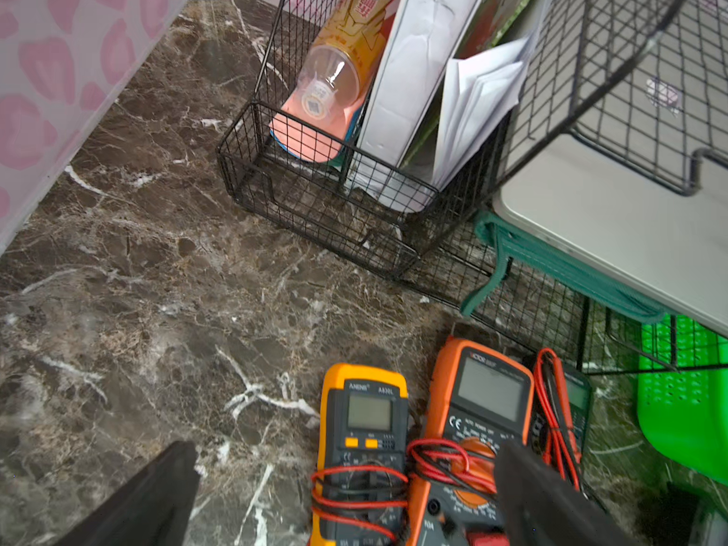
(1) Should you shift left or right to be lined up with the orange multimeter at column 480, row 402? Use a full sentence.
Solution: The lateral correction needed for the orange multimeter at column 480, row 402 is to the right.
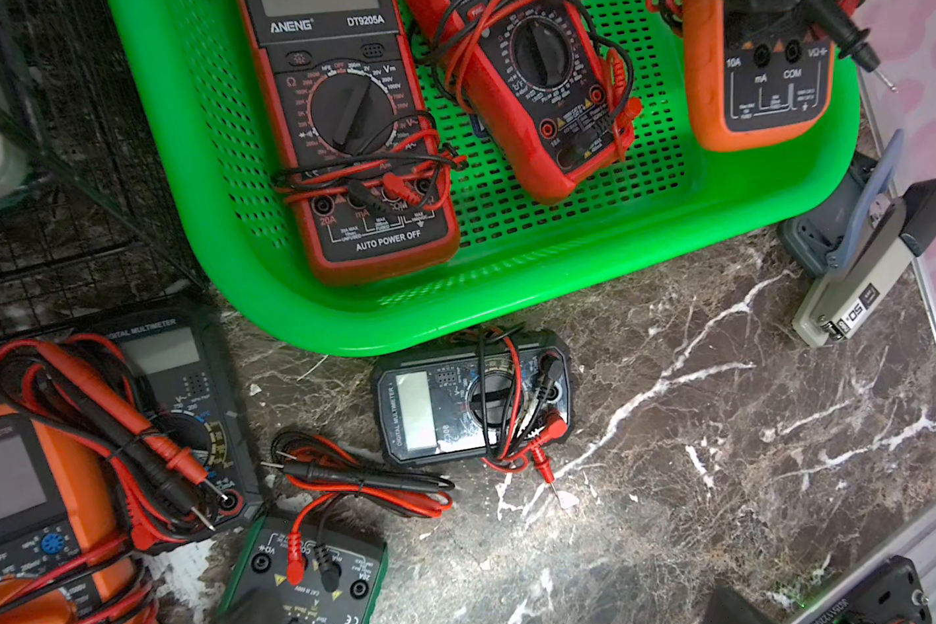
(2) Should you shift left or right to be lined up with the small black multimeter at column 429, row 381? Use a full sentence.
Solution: The lateral correction needed for the small black multimeter at column 429, row 381 is to the left.
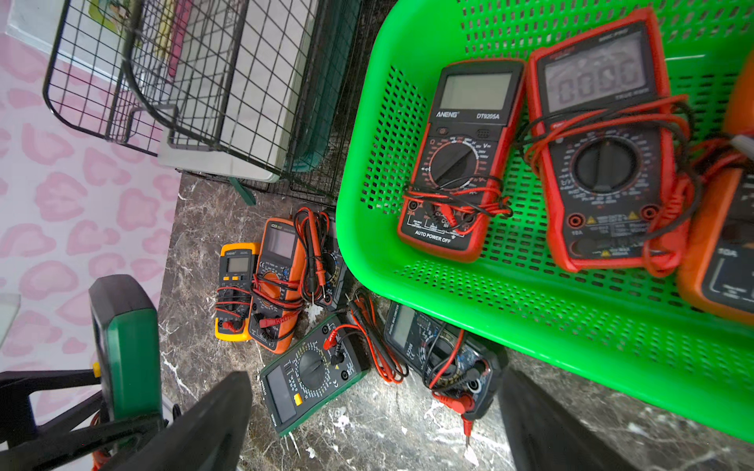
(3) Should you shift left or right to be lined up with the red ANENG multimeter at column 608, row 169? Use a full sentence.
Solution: The lateral correction needed for the red ANENG multimeter at column 608, row 169 is to the right.
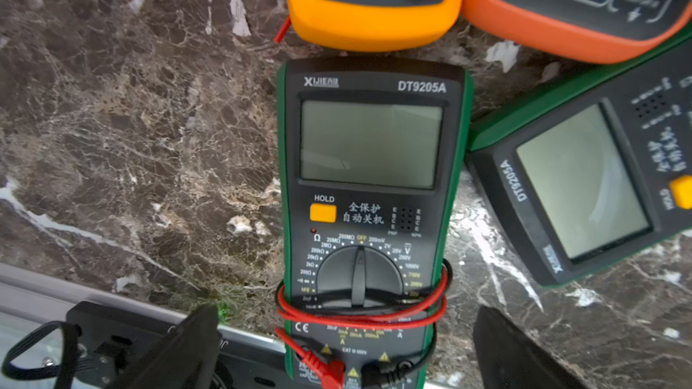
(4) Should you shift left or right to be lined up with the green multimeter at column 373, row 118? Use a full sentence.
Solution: The lateral correction needed for the green multimeter at column 373, row 118 is to the right.
